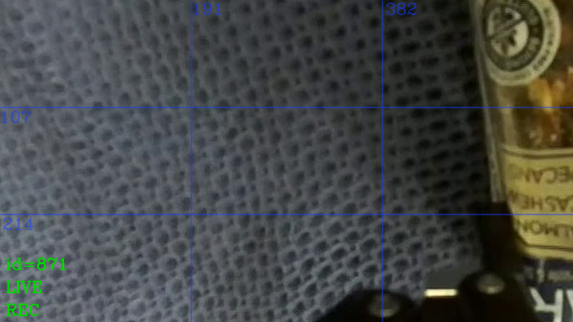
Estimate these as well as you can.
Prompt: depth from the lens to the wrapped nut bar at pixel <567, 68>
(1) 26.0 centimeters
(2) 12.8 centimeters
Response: 2

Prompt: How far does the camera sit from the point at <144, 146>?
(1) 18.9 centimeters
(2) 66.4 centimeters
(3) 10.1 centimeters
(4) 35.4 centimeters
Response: 1

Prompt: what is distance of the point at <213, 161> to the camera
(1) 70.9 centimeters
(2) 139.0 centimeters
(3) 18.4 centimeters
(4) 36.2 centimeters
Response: 3

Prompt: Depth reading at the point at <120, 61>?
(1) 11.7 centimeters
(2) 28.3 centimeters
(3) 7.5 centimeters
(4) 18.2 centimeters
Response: 4

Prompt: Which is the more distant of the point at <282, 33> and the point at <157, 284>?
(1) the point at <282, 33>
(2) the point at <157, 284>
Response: 2

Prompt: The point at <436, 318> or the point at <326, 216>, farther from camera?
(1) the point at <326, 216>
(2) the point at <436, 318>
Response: 1

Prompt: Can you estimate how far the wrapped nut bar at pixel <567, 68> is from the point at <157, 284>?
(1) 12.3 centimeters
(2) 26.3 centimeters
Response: 1

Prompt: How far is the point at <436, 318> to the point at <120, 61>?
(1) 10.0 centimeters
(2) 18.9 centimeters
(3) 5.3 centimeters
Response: 1

